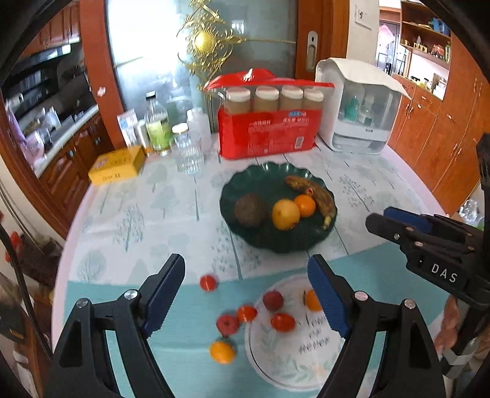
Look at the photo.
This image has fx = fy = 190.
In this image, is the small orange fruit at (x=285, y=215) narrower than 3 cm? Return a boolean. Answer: False
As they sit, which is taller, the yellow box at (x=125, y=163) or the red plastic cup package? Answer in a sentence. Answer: The one that's taller is the red plastic cup package.
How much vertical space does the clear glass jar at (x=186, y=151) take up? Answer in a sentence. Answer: In this pose, the height of the clear glass jar at (x=186, y=151) is 7.9 cm.
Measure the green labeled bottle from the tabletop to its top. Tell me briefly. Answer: The green labeled bottle rises 17.5 cm from the tabletop.
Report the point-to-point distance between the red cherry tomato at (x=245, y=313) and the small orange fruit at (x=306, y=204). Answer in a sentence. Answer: The Euclidean distance from the red cherry tomato at (x=245, y=313) to the small orange fruit at (x=306, y=204) measures 22.5 cm.
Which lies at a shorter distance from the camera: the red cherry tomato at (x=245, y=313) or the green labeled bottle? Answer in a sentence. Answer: Depth-wise, of the red cherry tomato at (x=245, y=313) and the green labeled bottle, the nearer is the red cherry tomato.
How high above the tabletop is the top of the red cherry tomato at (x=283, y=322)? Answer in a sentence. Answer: The top of the red cherry tomato at (x=283, y=322) is 2.7 cm above the tabletop.
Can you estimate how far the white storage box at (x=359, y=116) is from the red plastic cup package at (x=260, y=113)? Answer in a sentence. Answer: The distance from the red plastic cup package at (x=260, y=113) to the white storage box at (x=359, y=116) is 32.8 cm.
